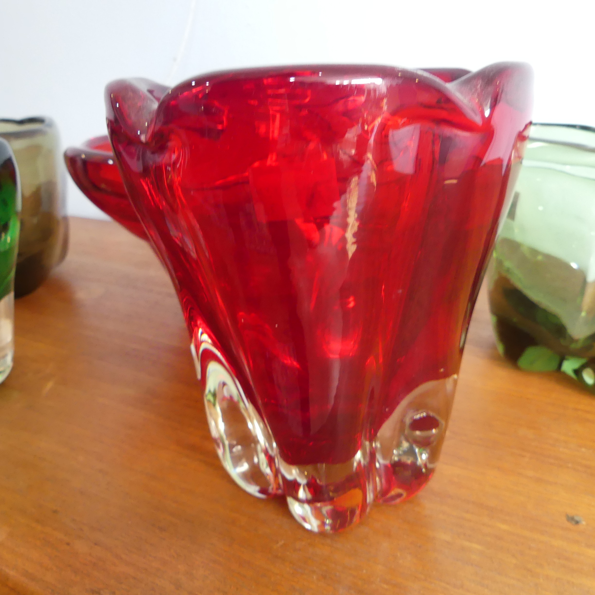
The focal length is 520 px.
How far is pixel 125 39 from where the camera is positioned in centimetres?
42

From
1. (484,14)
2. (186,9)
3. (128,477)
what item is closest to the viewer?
(128,477)

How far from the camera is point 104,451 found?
22 centimetres

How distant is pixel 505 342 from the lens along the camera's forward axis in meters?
0.27

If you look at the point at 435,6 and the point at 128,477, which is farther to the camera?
the point at 435,6

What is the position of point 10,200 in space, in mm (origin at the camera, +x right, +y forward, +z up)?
(-129, 235, 44)

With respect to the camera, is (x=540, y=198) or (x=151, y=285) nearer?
(x=540, y=198)

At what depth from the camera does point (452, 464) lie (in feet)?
0.67

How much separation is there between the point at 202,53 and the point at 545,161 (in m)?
0.27

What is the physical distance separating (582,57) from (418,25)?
0.32ft

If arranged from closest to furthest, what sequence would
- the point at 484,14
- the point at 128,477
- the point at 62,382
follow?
the point at 128,477
the point at 62,382
the point at 484,14

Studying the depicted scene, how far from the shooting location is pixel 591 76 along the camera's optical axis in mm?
313

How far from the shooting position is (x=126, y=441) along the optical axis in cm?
22

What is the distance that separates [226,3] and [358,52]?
0.34 ft

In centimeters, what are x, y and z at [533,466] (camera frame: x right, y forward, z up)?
(9, 20, -7)

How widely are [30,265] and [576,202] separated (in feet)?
1.04

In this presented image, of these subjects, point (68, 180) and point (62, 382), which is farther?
point (68, 180)

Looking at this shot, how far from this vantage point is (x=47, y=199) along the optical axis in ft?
1.11

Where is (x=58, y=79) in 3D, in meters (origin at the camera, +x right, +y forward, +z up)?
(-0.22, 0.48, 0.20)

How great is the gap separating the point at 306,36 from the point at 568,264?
234mm

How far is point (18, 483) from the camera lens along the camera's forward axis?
202 millimetres

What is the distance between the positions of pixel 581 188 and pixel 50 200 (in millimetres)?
306

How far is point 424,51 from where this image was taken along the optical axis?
0.34 meters
